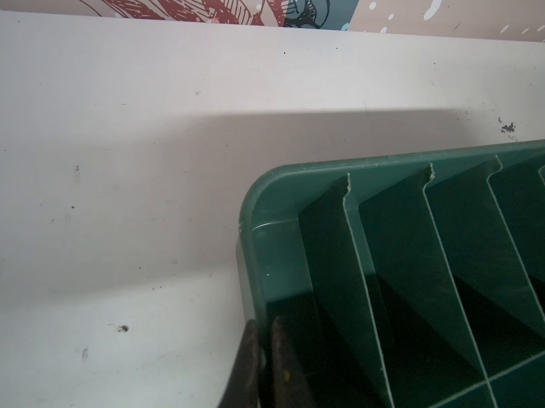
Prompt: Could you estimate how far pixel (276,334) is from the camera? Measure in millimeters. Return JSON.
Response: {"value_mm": 83}

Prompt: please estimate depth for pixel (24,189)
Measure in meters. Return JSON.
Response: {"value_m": 0.160}

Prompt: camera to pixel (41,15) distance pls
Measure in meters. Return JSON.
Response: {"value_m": 0.200}

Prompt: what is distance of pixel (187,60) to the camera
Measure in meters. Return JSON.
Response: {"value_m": 0.222}

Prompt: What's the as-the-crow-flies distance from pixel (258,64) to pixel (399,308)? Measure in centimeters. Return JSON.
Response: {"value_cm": 25.1}

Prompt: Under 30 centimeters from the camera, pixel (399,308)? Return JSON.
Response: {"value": true}

